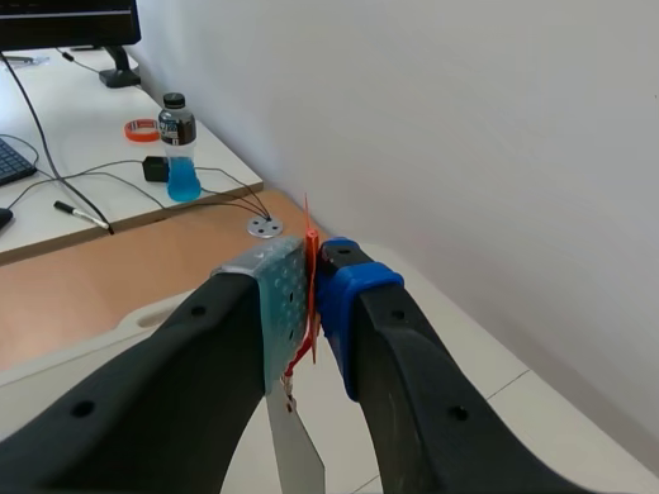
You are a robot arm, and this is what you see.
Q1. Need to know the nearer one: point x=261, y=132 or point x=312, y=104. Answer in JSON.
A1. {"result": "point x=312, y=104"}

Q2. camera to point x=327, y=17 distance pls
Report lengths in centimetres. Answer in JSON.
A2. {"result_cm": 82.9}

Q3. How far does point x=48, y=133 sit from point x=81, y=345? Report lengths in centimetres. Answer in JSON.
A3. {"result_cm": 93.4}

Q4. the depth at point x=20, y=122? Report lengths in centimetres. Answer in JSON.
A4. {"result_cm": 126.8}

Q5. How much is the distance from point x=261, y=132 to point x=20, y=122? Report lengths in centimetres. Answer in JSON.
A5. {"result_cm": 62.7}

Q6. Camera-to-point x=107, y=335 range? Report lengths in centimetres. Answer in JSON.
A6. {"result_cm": 51.7}

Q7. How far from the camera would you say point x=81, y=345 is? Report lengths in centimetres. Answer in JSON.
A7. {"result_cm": 50.4}

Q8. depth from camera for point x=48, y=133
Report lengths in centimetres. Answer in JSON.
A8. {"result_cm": 124.0}

